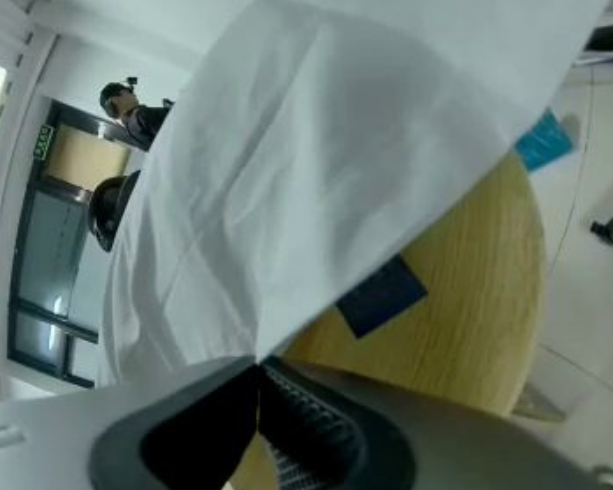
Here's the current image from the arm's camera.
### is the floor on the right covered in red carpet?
No, it's a pale tiled floor.

### What's the depth to the table at 469,297? In m, please.
0.15 metres

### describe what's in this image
A tilted wrist-camera view of a dark-fingered gripper at a large white cloth over a wood-grain table, with a dark blue flat item on the table and a person in a black cap in the background.

### distance from camera to the spot at 97,99? In m, please.
1.75 metres

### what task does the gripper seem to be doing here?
Handling a white cloth at a table

